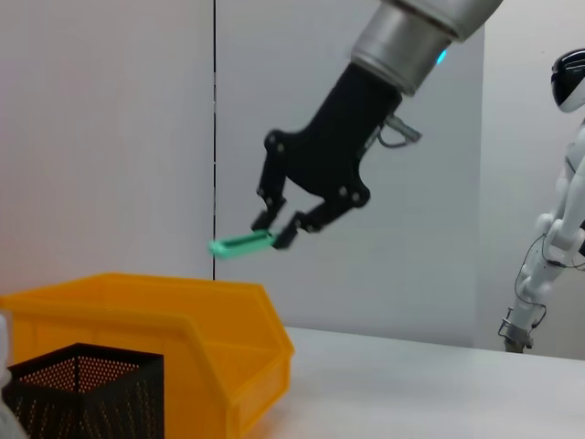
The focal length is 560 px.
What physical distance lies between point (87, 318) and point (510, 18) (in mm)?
2325

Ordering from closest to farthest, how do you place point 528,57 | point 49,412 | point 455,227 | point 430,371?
point 49,412 → point 430,371 → point 455,227 → point 528,57

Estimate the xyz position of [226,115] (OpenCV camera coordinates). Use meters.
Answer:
(-0.094, -0.166, 0.869)

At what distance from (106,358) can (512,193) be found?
226.6 cm

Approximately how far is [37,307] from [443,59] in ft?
1.96

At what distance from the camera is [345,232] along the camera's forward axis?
824 mm

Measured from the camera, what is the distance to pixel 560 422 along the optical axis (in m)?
0.52

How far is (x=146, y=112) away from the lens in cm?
72.4

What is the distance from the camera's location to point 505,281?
7.801 feet

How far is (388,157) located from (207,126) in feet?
0.92

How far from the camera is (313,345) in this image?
0.76 m

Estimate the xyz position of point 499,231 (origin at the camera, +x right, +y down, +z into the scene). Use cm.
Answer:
(90.4, 4.3, 238.1)

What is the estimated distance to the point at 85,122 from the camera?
623mm

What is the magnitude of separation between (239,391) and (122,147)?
14.94 inches

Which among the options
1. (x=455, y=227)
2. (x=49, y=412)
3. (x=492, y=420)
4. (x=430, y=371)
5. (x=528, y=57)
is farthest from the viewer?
(x=528, y=57)

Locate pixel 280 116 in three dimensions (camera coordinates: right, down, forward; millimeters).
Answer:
(-10, -159, 843)

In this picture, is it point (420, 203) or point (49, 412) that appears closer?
point (49, 412)

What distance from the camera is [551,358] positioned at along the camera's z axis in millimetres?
712

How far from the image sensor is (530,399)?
579 mm

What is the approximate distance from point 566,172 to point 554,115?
19.40 inches

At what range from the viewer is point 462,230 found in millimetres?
775

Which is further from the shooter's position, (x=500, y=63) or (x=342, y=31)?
(x=500, y=63)

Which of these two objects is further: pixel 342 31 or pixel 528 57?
pixel 528 57
